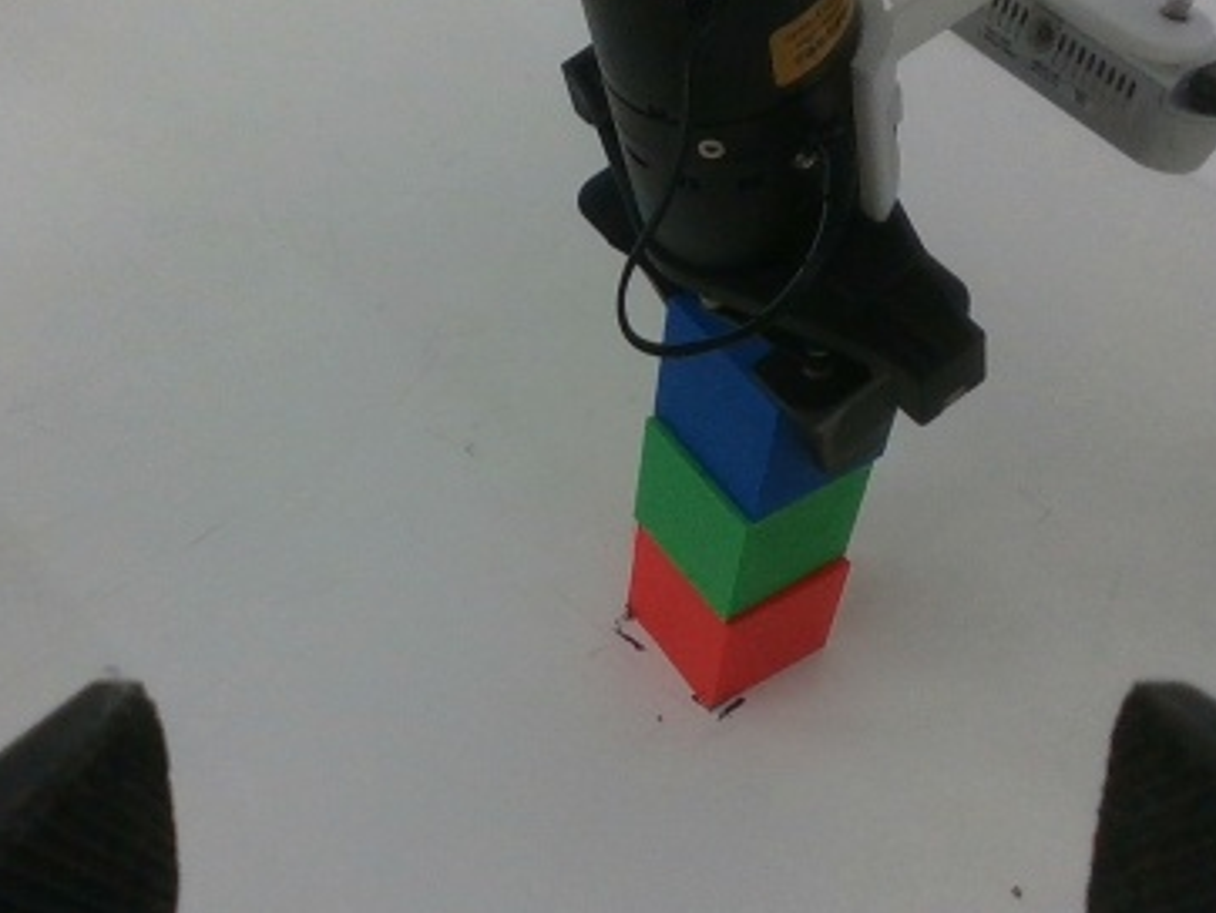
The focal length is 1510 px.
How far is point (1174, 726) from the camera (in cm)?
10.7
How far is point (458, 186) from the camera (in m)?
0.68
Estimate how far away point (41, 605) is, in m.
0.52
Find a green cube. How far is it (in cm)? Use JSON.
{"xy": [744, 558], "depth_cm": 44.3}
